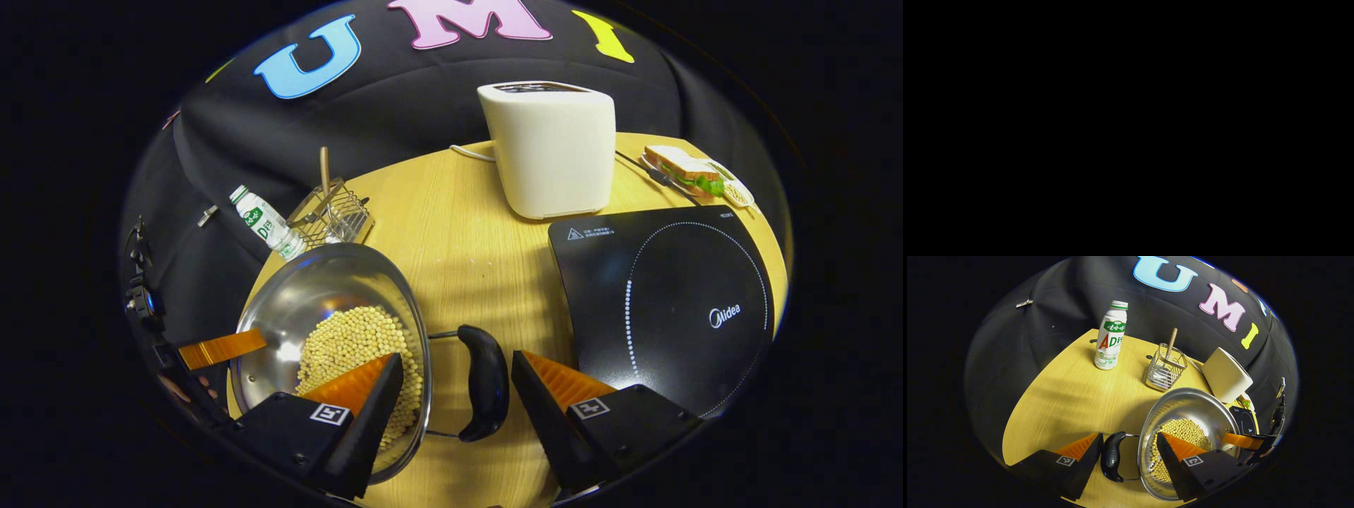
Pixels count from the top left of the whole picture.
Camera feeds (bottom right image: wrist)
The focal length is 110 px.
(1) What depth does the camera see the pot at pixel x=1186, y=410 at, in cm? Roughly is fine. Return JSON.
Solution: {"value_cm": 23}
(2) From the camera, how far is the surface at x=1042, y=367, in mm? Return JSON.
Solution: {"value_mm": 530}
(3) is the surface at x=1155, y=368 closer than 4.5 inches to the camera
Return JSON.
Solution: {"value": false}
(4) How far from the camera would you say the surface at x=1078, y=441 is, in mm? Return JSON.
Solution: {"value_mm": 103}
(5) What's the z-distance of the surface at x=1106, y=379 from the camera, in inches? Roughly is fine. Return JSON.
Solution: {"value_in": 10}
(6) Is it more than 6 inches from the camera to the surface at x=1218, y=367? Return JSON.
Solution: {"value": true}
